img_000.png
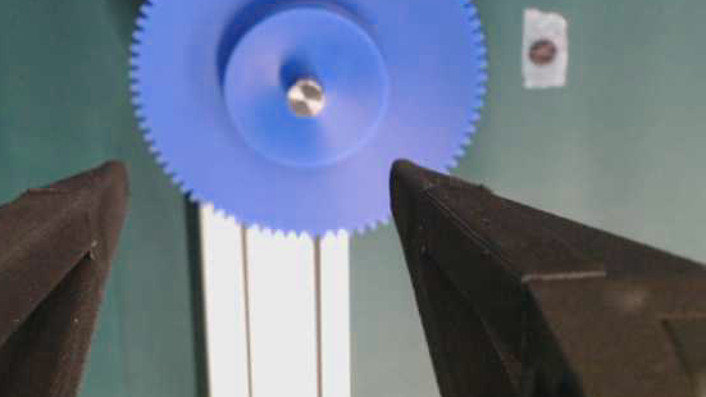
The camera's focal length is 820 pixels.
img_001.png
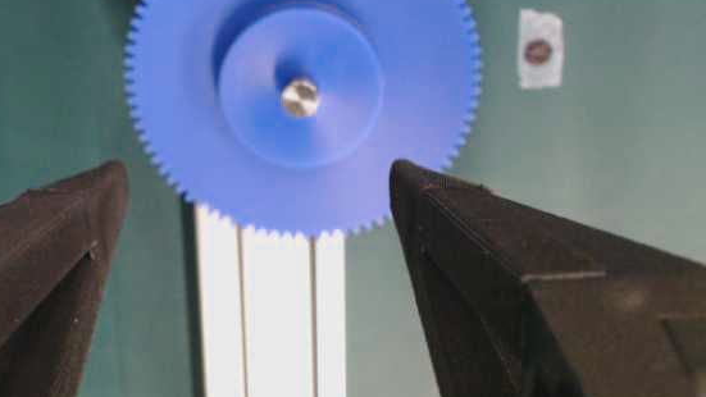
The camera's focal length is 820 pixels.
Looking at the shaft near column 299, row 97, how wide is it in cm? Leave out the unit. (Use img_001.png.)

1.2

